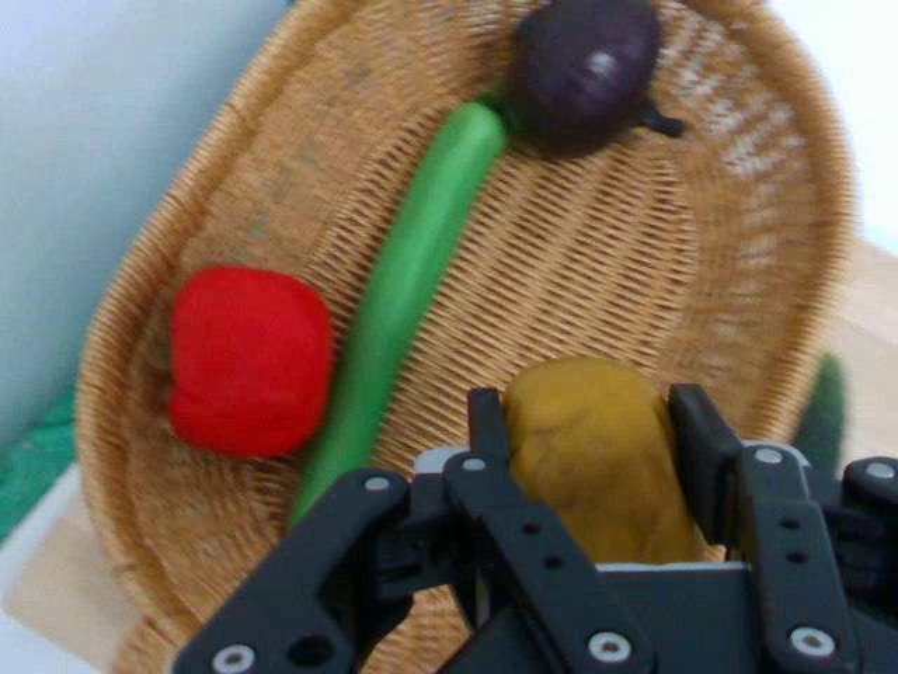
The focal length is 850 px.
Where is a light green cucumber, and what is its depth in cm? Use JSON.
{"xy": [407, 280], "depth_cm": 37.9}
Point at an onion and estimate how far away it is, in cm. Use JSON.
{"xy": [587, 66], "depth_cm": 36.8}
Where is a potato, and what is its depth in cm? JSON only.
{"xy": [604, 457], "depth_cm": 17.2}
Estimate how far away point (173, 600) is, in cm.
31.4
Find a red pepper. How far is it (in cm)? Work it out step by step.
Location: (251, 362)
Opposite edges: (247, 457), (254, 269)
Apparent span = √((254 - 247)² + (457 - 269)²) = 188 px
True span ≈ 7.6 cm
Distance from the camera = focal length · true span / apparent span = 850 · 7.6 / 188 = 34.4 cm
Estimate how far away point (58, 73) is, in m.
0.37
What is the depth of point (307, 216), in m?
0.40
